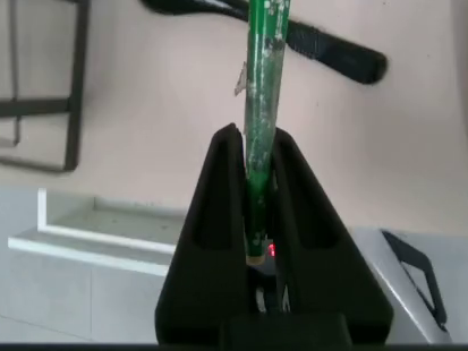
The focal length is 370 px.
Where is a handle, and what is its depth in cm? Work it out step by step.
Pixel: (349, 58)
Endpoints: (329, 67), (340, 38)
Apparent span = √((340 - 329)² + (67 - 38)²) = 31 px
Actual span ≈ 1.7 cm
Distance from the camera = focal length × actual span / apparent span = 370 × 1.7 / 31 = 20.3 cm
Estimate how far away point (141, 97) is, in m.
0.257
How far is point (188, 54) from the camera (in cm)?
24.6
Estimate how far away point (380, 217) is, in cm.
21.7
